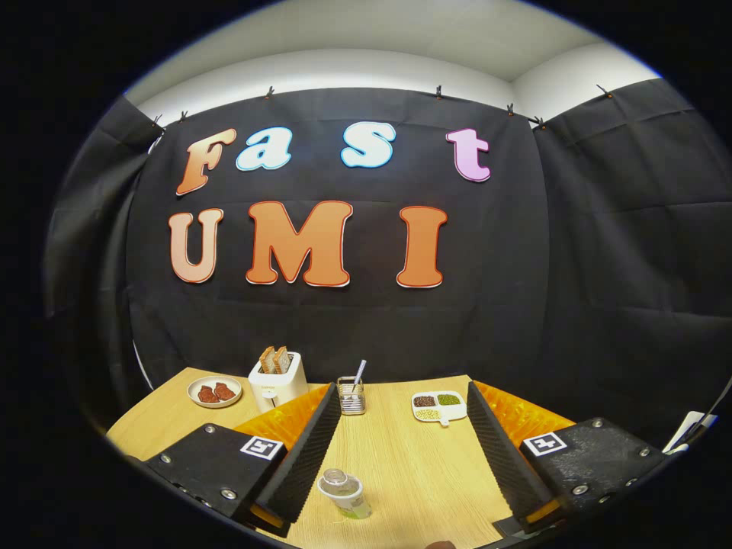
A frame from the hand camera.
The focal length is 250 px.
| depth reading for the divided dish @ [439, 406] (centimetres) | 57.2 |
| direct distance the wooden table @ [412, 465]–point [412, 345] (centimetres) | 47.9 |
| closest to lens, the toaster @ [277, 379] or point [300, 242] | toaster @ [277, 379] |
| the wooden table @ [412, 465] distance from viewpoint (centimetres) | 35.7 |
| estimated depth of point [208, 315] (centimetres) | 80.6 |
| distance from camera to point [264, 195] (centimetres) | 78.9 |
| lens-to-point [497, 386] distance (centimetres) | 79.2 |
